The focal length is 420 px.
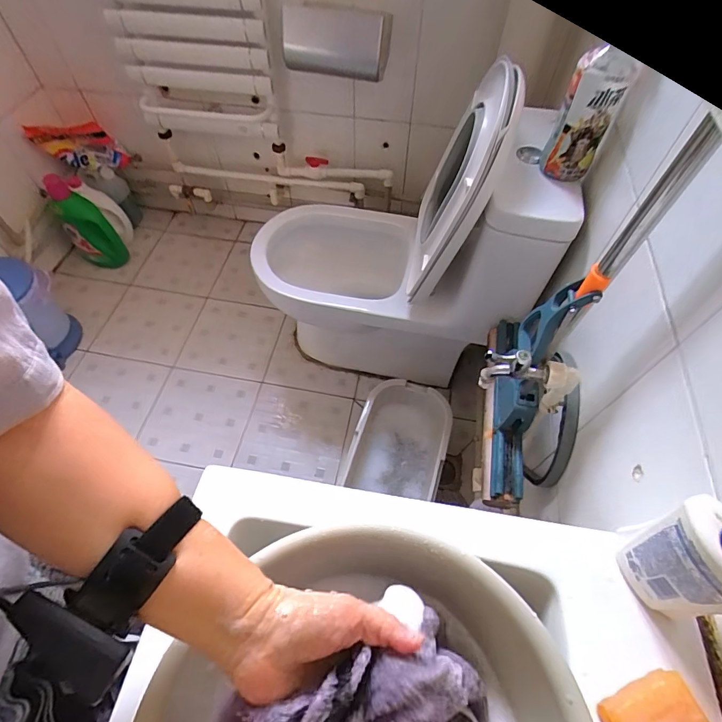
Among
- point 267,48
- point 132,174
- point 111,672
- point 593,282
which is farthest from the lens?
point 132,174

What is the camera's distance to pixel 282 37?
1096 millimetres

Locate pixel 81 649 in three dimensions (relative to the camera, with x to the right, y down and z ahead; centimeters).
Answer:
(-15.6, 16.1, 23.5)

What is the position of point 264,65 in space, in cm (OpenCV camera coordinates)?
(-29.6, -90.2, 128.0)

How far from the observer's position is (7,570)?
0.31 metres

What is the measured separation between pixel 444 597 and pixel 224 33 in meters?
1.50

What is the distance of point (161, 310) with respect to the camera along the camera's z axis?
1.54 meters

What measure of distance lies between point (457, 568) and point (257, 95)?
145.8 cm

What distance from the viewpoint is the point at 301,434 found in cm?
130.0

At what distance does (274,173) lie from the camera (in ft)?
5.24

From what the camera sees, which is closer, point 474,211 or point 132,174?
point 474,211

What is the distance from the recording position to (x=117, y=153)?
63.11 inches

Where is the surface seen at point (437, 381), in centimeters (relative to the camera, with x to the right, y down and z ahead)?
(24.1, 6.3, 131.9)

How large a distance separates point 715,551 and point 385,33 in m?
1.15

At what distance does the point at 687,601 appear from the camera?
31.2 cm

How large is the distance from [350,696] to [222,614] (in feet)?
0.31

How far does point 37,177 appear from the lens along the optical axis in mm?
1438

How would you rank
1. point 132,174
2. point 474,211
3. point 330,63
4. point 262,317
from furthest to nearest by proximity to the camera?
point 132,174 > point 262,317 > point 330,63 > point 474,211

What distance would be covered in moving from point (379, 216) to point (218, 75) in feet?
2.26

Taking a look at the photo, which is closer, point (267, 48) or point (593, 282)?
point (593, 282)

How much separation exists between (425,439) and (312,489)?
2.640ft

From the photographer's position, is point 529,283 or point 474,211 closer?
point 474,211

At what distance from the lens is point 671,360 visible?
462 mm
